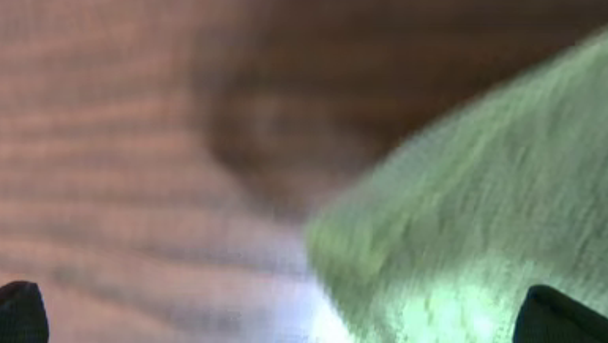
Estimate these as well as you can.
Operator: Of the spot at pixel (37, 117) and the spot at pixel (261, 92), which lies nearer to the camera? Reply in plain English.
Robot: Of the spot at pixel (37, 117) and the spot at pixel (261, 92), nearest the camera position is the spot at pixel (261, 92).
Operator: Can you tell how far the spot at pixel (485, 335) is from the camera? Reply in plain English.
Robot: In this image, the depth of the spot at pixel (485, 335) is roughly 12.5 cm.
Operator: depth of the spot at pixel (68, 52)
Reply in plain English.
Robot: The spot at pixel (68, 52) lies at roughly 15.2 cm from the camera.
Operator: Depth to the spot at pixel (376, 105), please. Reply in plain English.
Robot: The scene depth at the spot at pixel (376, 105) is 12.5 cm.
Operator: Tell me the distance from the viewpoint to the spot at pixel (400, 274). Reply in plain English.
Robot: The spot at pixel (400, 274) has a depth from the camera of 12.9 cm.
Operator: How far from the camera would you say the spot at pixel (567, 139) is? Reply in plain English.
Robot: The distance between the lens and the spot at pixel (567, 139) is 11.3 cm.
